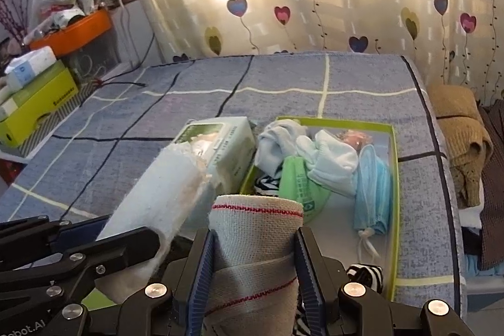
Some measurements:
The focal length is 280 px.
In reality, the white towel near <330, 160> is 5 centimetres wide.
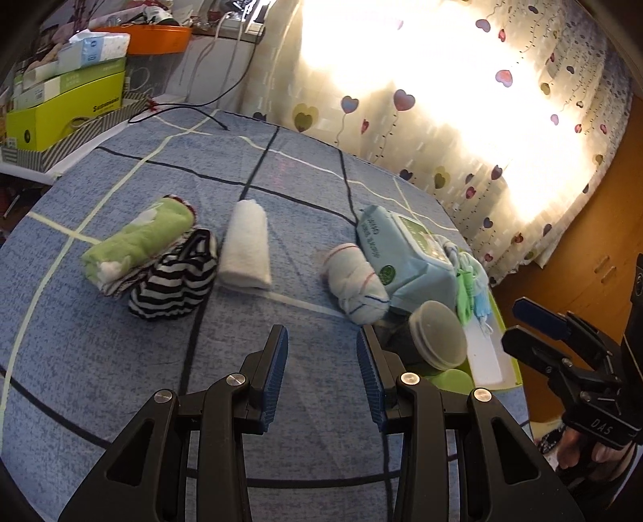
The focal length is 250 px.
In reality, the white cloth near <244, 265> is 4 centimetres wide.
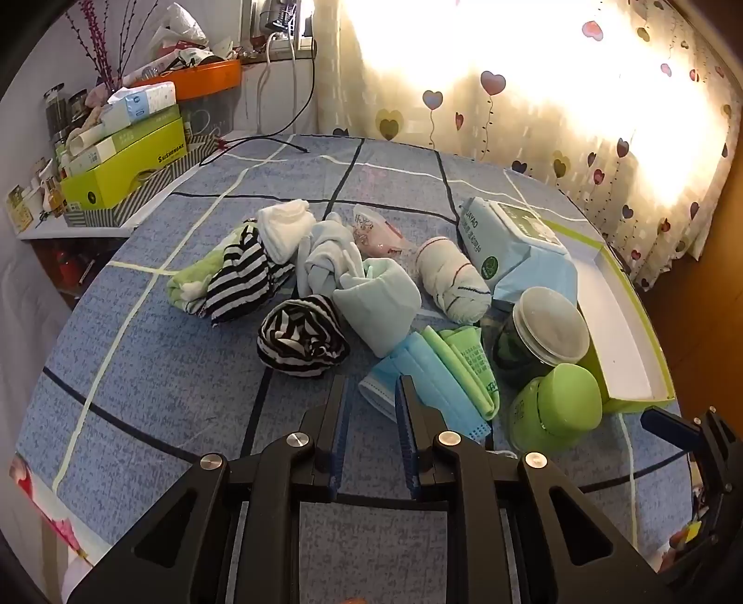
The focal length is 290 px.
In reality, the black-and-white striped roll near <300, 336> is 6 centimetres wide.
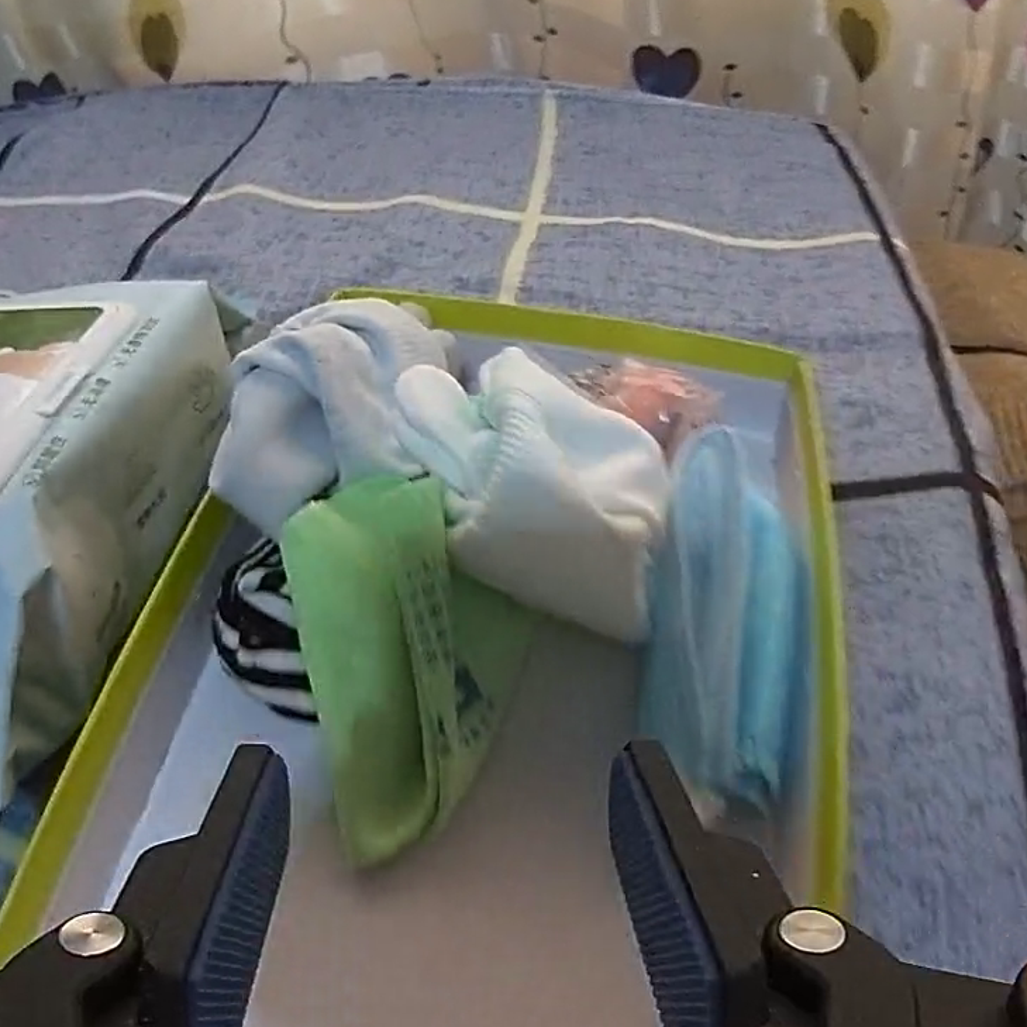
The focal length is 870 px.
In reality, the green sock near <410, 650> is 5 centimetres wide.
